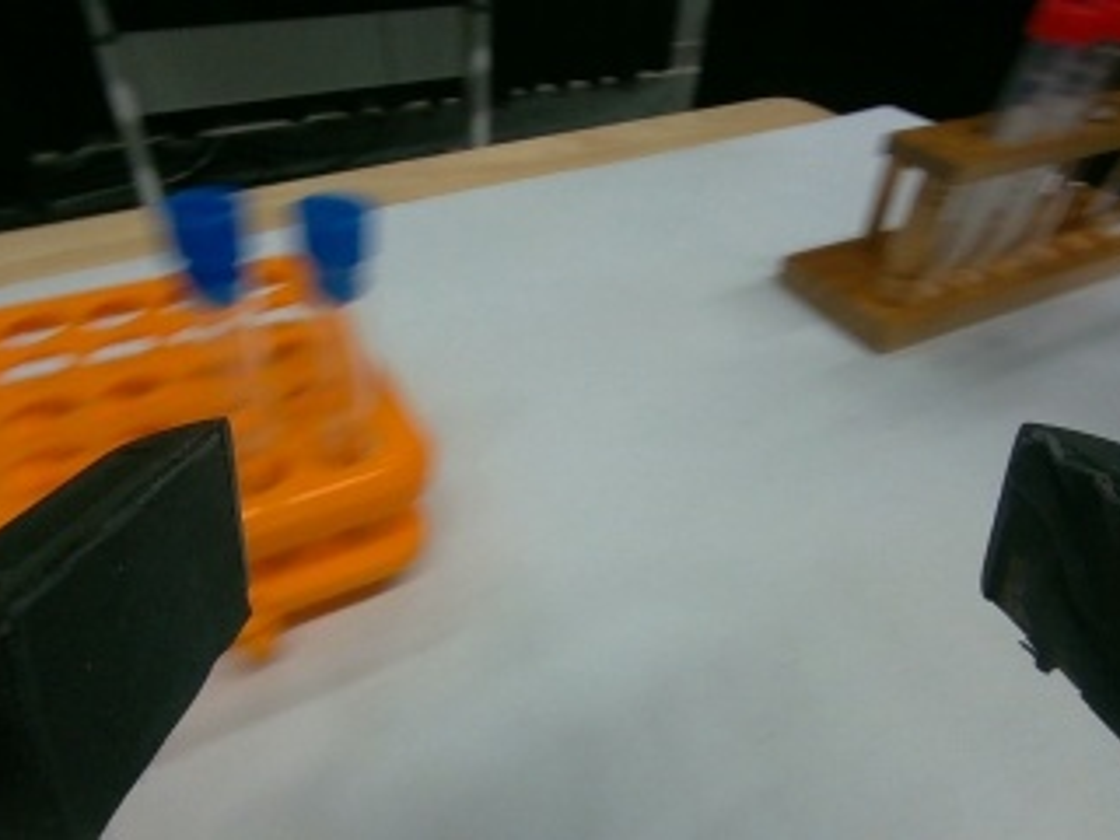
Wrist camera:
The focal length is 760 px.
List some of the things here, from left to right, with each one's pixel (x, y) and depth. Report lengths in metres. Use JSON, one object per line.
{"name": "test tube with blue cap", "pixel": [204, 222], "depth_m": 0.141}
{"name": "test tube with blue cap", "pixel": [334, 229], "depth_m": 0.152}

